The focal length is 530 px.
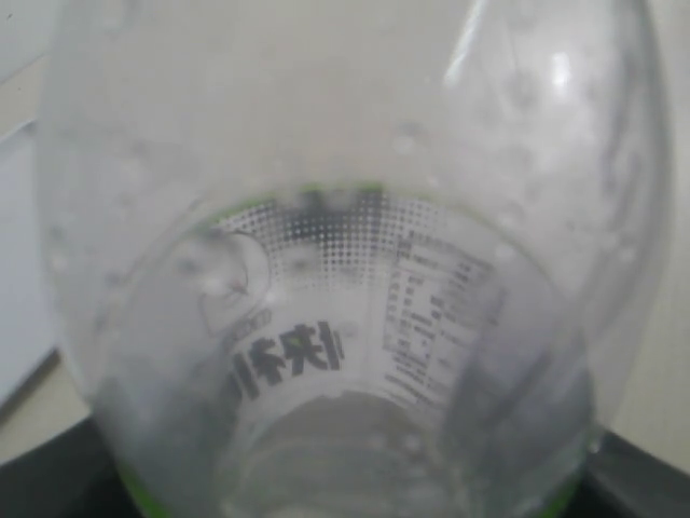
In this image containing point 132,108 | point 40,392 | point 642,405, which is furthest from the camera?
point 132,108

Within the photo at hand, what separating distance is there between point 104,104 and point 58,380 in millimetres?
216

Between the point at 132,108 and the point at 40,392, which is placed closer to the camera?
the point at 40,392

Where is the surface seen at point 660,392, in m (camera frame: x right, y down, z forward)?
(0.121, 0.060, 0.204)

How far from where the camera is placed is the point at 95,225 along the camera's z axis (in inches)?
12.57

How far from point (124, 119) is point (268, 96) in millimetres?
103

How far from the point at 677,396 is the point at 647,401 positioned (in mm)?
12

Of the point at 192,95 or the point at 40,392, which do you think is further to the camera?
the point at 192,95

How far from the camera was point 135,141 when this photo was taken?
1.189 feet

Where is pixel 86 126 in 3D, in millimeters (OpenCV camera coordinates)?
(-182, -77, 379)

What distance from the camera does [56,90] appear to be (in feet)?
1.390

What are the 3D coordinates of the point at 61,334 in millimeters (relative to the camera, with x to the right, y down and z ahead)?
(-143, 50, 272)

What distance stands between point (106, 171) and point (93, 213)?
0.120 ft

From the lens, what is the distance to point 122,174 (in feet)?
1.132

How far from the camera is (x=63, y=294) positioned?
289 mm

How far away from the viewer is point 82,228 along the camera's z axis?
0.319 meters

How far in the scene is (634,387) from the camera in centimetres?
20.6

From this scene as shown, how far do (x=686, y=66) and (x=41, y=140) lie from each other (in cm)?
44.7

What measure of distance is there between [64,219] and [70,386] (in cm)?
12.0

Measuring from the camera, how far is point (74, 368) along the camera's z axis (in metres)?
0.258

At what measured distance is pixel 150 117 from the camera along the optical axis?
14.74 inches

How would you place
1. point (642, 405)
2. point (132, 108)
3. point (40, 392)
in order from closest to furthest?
1. point (642, 405)
2. point (40, 392)
3. point (132, 108)
